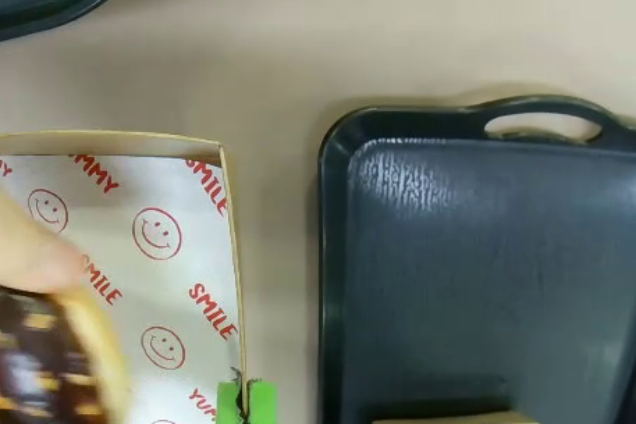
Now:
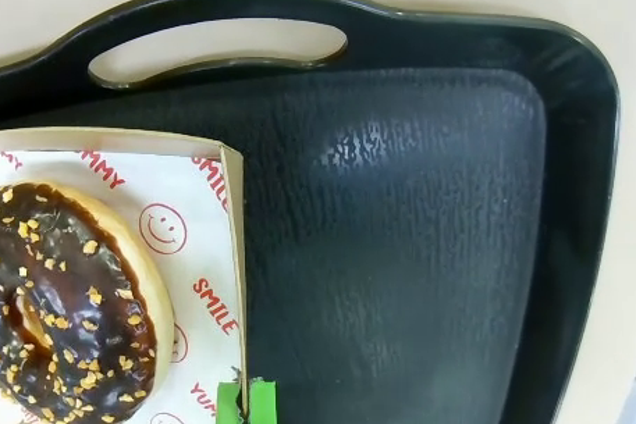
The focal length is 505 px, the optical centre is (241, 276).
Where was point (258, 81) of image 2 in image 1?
[553, 147]
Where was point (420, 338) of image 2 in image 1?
[601, 309]
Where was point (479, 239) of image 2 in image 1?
[635, 249]
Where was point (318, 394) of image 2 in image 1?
[543, 344]
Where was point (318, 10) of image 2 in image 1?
[600, 119]
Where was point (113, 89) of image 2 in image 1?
[487, 137]
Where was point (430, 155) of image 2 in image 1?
[620, 198]
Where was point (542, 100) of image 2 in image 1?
out of view
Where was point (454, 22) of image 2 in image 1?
out of view
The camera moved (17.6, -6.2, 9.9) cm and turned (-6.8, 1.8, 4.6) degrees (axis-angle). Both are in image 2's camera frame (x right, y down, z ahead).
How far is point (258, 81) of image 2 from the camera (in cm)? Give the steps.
Match in image 1: (553, 147)
Lens distortion: too large to triangulate
Estimated depth ≈ 16.7 cm
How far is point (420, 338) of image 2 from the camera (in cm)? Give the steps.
Match in image 1: (601, 309)
Lens distortion: too large to triangulate
Estimated depth ≈ 21.5 cm
